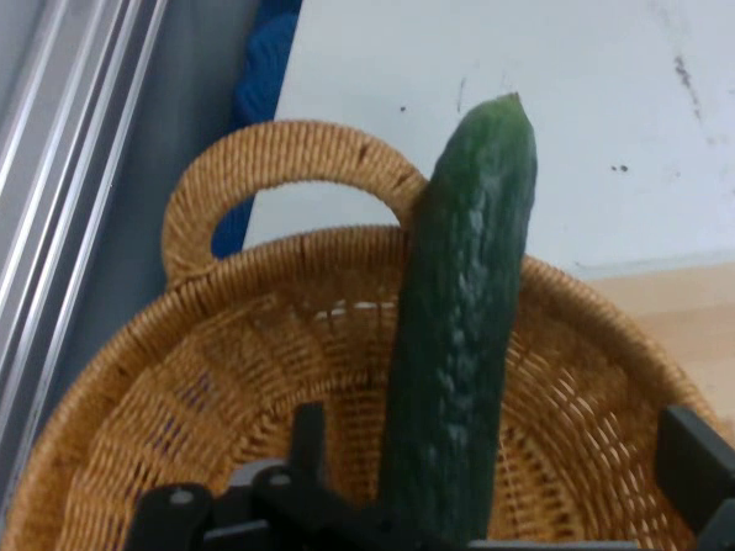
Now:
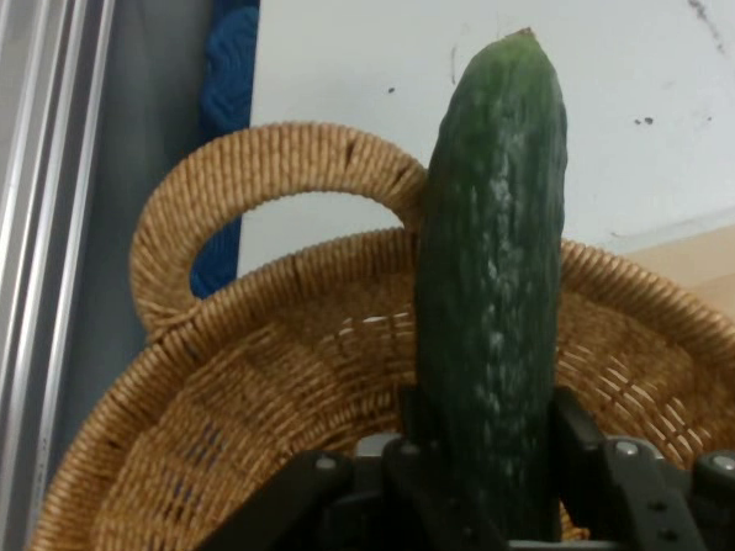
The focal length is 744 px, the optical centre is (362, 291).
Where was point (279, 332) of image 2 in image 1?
[280, 301]
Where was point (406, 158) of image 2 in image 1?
[409, 167]
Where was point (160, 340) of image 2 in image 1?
[178, 289]
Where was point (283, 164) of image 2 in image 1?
[305, 154]
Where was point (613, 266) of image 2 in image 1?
[569, 286]
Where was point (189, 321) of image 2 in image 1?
[205, 276]
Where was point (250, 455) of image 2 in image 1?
[237, 407]
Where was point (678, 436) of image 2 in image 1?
[610, 448]
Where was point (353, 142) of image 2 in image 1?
[366, 145]
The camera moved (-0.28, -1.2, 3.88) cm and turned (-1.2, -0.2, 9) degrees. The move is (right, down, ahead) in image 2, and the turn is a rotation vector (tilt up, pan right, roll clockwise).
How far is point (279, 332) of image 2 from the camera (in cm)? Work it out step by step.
In image 1: (280, 301)
Lens distortion: small
With the camera's turn undone = (280, 301) rotated by (1.2, 0.2, -9) degrees = (284, 298)
Disparity in y = 298 − 332 = -34 px
Pixels from centre = 298 − 291 = 7 px
Depth = (focal length × move down − pixels from centre × move ahead) / disparity = (744 × (-1.2) − 7 × 3.88) / (-34) = (-892.8 − 27.16) / (-34) = -919.96 / (-34) = 27.1 cm
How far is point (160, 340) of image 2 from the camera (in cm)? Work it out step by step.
In image 1: (178, 289)
Lens distortion: small
With the camera's turn undone = (178, 289) rotated by (1.2, 0.2, -9) degrees = (181, 302)
Disparity in y = 302 − 340 = -38 px
Pixels from centre = 302 − 291 = 11 px
Depth = (focal length × move down − pixels from centre × move ahead) / disparity = (744 × (-1.2) − 11 × 3.88) / (-38) = (-892.8 − 42.68) / (-38) = -935.48 / (-38) = 24.6 cm
